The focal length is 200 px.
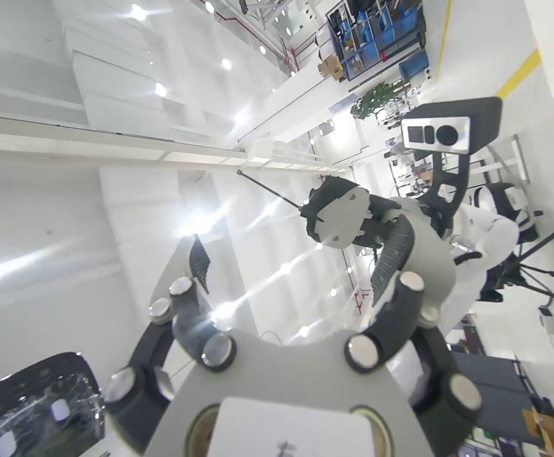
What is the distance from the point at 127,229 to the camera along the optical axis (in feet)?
12.360

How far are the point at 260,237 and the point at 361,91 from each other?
4.694 meters

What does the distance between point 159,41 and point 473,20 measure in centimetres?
538.8

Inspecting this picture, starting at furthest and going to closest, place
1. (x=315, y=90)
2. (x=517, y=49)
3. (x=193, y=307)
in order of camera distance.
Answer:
1. (x=315, y=90)
2. (x=517, y=49)
3. (x=193, y=307)

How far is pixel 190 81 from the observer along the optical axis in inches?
173.00

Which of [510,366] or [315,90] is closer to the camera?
[510,366]

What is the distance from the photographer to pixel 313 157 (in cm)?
746.9

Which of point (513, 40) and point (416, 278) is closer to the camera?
point (416, 278)

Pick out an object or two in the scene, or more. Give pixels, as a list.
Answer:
- black zip tie (268,188)

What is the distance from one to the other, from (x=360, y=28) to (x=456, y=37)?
6.769ft

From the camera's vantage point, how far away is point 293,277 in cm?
578.7

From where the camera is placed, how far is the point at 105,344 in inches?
128.36

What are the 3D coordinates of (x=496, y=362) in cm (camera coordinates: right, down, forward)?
(325.7, 239.1, 307.9)

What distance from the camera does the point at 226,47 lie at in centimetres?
529.8

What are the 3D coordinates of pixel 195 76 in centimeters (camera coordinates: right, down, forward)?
(-237.0, -331.2, 464.2)

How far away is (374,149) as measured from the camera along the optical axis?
6644 mm

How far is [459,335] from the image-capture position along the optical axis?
442.8cm

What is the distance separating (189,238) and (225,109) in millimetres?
6089
